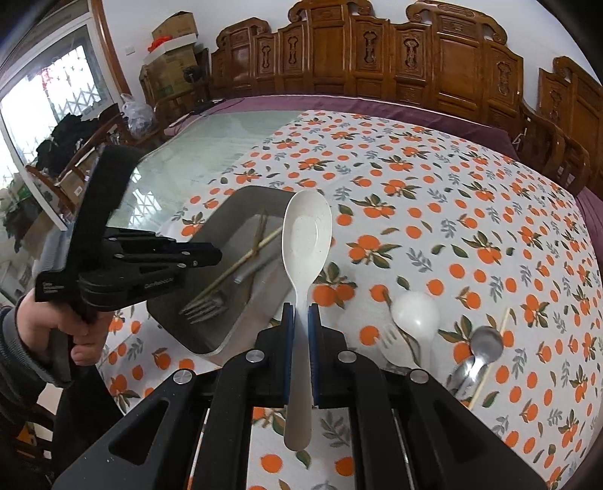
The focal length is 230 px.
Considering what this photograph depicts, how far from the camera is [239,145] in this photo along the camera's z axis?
53.5cm

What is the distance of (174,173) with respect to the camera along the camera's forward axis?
1.707ft

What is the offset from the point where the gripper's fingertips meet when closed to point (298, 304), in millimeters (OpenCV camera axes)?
(-2, -8, 1)

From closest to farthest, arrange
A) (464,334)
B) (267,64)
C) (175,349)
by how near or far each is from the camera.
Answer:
1. (464,334)
2. (175,349)
3. (267,64)

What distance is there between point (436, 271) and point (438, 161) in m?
0.268

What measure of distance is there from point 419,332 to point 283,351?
0.173 m

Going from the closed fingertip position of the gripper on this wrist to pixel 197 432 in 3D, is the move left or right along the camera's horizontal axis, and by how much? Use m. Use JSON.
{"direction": "left", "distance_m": 0.035}

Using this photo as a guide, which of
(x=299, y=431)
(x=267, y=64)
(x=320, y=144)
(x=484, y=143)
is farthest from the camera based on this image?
(x=267, y=64)

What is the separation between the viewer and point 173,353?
226 millimetres

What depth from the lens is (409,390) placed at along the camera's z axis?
0.061 meters

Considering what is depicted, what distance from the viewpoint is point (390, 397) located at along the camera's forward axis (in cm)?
6.5

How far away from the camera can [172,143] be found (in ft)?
2.272

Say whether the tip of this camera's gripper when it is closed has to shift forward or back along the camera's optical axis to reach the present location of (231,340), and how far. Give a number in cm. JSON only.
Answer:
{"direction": "forward", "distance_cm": 5.3}

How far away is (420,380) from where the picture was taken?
0.063m

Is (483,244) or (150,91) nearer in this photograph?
(483,244)

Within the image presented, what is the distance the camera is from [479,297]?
20.7 cm

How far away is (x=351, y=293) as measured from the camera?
243 millimetres

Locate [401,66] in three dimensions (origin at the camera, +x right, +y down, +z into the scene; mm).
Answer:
(502, -933, 789)

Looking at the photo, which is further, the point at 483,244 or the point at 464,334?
the point at 483,244

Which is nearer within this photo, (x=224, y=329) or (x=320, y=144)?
(x=224, y=329)

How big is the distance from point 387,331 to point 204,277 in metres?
0.226

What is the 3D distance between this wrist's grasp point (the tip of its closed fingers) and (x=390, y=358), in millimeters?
123

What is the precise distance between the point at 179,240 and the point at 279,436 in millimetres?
314

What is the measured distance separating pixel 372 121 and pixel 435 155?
0.211 metres

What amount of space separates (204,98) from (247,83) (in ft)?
1.436

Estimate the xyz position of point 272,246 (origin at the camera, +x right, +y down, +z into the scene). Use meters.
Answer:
(-0.036, -0.010, 0.296)

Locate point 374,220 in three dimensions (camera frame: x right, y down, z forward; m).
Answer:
(0.100, -0.046, 0.300)
